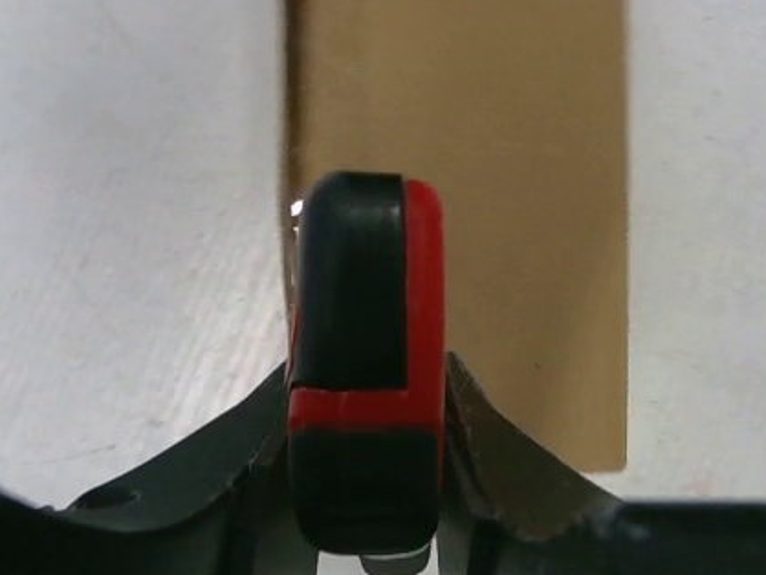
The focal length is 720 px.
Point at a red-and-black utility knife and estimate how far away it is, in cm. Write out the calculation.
Pixel: (365, 367)
Edges: (366, 174), (366, 555)
Span in the image = 555 - 174 = 381 px
True span ≈ 4.9 cm
Distance = focal length · true span / span in the image = 720 · 4.9 / 381 = 9.3 cm
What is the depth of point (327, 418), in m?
0.091
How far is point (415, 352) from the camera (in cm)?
9.3
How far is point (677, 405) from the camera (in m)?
0.259
